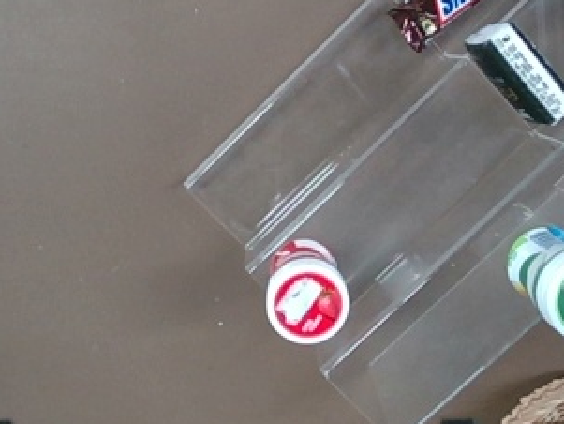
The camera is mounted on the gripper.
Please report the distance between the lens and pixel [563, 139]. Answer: The depth of pixel [563, 139] is 0.534 m.
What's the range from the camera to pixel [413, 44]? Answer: Pixel [413, 44] appears at a camera distance of 0.548 m.
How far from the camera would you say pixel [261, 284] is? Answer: Pixel [261, 284] appears at a camera distance of 0.642 m.
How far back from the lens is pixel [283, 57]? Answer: The distance from the camera to pixel [283, 57] is 0.613 m.
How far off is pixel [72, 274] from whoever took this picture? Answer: The distance from the camera to pixel [72, 274] comes out to 0.648 m.
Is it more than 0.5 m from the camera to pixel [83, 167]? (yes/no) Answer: yes
